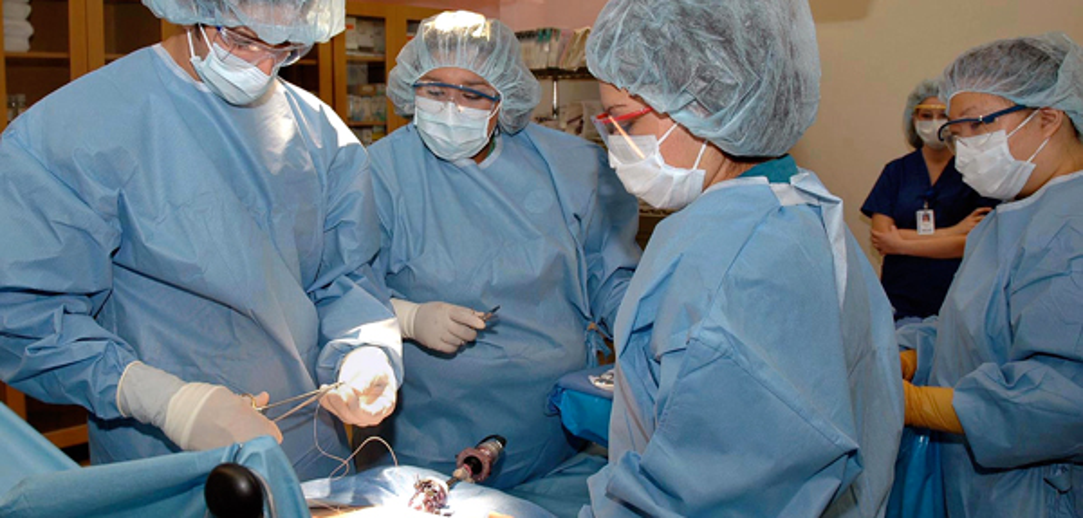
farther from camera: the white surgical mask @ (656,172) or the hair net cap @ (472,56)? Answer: The hair net cap.
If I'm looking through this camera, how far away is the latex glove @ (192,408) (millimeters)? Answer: 1558 millimeters.
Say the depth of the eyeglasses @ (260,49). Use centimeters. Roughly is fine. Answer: 171 centimeters.
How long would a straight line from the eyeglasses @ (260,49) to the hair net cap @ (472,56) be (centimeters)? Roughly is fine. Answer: 56 centimeters.
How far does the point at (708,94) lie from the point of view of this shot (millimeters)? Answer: 1467 millimeters.
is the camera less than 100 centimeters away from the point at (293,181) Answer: No.
